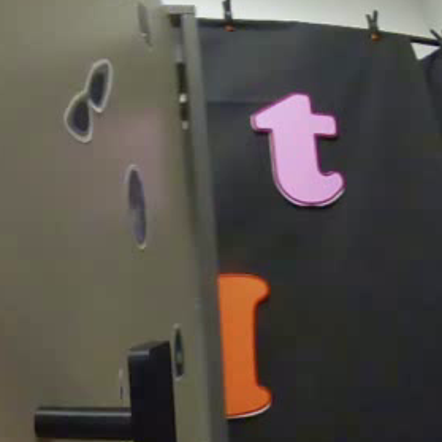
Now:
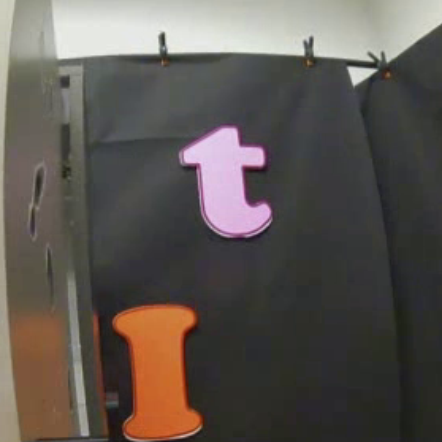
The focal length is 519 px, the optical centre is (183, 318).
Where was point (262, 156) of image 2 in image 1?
[333, 125]
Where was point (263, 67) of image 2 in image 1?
[329, 38]
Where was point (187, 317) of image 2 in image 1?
[259, 288]
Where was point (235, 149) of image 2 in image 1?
[306, 117]
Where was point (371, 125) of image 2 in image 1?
[439, 101]
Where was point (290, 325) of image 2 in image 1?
[364, 299]
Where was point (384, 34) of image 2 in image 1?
[436, 14]
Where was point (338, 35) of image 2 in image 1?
[395, 12]
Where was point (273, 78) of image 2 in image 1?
[339, 49]
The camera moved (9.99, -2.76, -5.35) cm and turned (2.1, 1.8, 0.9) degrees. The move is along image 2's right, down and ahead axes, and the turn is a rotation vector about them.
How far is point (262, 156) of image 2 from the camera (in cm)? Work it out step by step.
In image 1: (333, 125)
Lens distortion: too large to triangulate
Depth ≈ 101.9 cm
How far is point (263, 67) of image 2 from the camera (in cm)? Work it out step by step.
In image 1: (329, 38)
Lens distortion: too large to triangulate
Depth ≈ 104.1 cm
